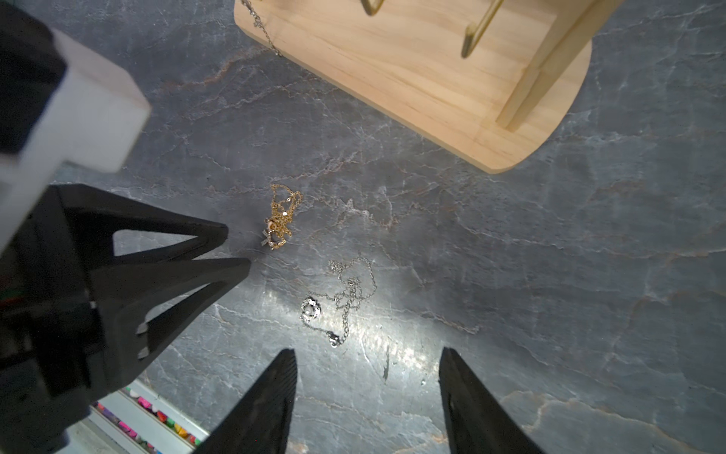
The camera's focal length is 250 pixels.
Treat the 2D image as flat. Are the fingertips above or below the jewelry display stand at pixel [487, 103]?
below
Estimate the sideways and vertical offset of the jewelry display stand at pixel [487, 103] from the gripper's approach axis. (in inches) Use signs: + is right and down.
2.8, -3.1
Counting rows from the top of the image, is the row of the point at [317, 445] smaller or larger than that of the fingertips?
larger
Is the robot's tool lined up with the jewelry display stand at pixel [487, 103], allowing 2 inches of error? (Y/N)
N
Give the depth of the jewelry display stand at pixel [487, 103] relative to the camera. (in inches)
6.0
